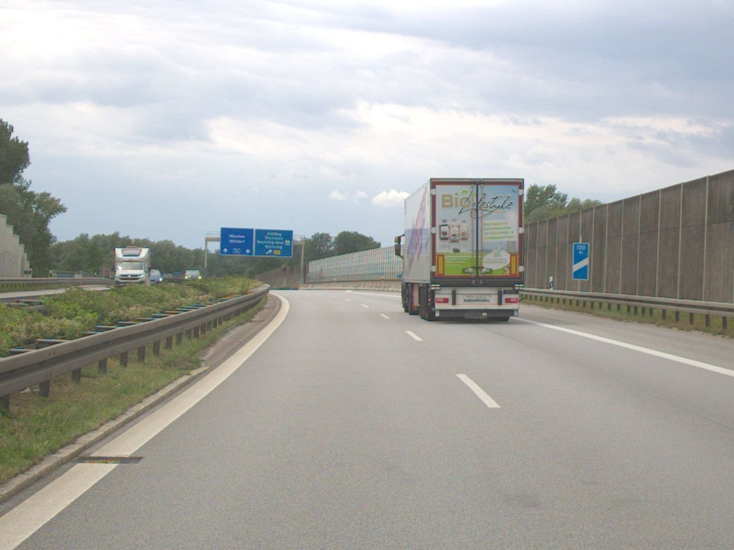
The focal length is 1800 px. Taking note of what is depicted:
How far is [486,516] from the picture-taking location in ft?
36.5

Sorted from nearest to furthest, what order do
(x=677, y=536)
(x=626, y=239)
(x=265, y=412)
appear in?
(x=677, y=536)
(x=265, y=412)
(x=626, y=239)

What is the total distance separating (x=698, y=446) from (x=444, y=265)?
3320 centimetres

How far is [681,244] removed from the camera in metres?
59.3

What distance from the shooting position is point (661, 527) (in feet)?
34.5

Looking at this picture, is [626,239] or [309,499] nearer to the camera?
[309,499]

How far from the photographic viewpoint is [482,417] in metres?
18.2

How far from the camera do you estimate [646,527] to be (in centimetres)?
1056

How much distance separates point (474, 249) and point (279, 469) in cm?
3525

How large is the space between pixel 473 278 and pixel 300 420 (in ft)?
100

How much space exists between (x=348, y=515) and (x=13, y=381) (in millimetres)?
3957

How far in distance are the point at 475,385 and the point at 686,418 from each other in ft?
17.0

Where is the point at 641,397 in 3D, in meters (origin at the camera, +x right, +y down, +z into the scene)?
(3.21, 1.42, 21.05)

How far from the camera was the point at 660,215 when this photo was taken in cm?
6347

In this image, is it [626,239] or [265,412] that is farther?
[626,239]

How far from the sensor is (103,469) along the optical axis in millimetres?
13541

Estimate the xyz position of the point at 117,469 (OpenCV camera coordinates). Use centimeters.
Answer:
(-187, 145, 1358)

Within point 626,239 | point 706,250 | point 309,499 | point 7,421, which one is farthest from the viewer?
point 626,239

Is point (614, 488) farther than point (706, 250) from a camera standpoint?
No

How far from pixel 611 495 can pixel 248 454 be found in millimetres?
3582

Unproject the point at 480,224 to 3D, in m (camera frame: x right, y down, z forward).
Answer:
(3.08, -1.36, 48.64)

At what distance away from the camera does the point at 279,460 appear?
1421 centimetres

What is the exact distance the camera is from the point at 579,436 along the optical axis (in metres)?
16.4
